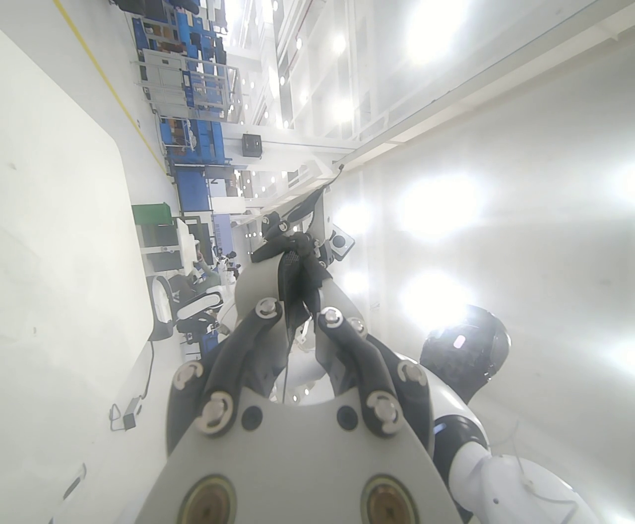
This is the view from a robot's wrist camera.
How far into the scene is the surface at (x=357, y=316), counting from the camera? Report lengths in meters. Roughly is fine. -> 0.1 m
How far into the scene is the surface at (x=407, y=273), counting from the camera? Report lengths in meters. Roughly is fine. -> 3.4 m
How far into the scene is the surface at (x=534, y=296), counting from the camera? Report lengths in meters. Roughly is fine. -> 2.1 m
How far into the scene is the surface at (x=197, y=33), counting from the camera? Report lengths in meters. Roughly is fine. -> 4.3 m
